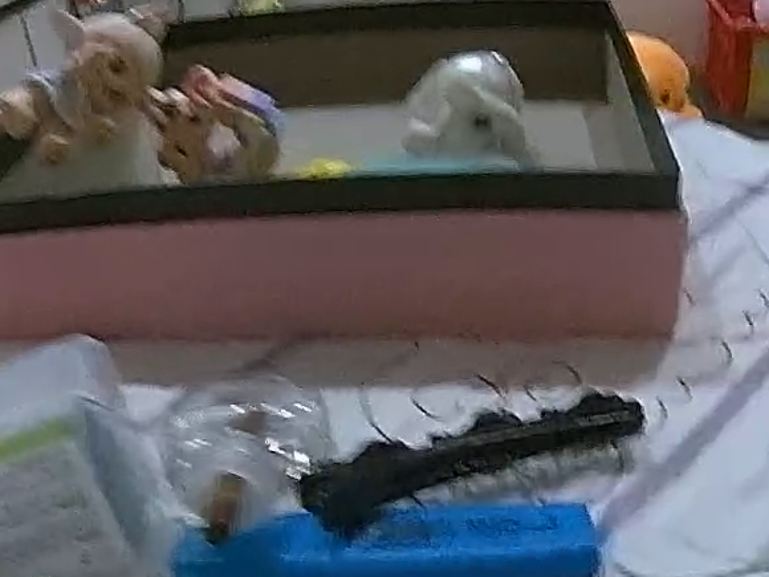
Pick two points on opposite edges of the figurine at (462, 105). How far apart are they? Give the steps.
Physical span ~ 5.0 cm
Opposite edges: (406, 103), (524, 108)
Span in pixels = sqrt((524 - 406)**2 + (108 - 103)**2) = 118 px
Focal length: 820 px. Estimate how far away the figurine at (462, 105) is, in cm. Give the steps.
Distance = focal length * physical span / span in pixels = 820 * 5.0 / 118 = 34.7 cm
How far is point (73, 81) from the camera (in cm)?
27.7
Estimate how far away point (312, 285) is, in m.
0.26
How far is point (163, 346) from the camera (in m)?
0.27
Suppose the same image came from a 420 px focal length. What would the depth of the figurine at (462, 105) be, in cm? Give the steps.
Distance = focal length * physical span / span in pixels = 420 * 5.0 / 118 = 17.8 cm
